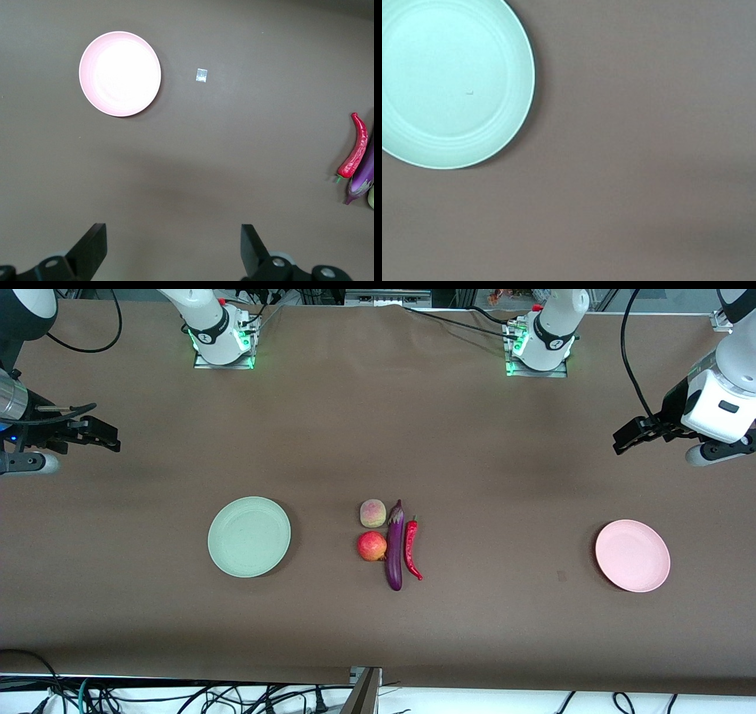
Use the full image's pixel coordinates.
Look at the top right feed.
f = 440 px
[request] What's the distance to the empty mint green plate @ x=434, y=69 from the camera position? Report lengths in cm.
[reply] 53.8
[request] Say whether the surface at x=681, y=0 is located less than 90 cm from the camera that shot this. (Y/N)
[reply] Y
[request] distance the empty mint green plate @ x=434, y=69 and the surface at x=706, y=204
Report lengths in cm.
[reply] 37.6
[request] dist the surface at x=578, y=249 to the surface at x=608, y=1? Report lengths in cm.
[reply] 31.1
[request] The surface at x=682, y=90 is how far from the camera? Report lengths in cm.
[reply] 53.6
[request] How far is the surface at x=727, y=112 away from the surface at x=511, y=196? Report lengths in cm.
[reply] 29.0
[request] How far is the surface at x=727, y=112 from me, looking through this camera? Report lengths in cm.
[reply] 53.8
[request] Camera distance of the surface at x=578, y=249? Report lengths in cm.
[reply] 57.6
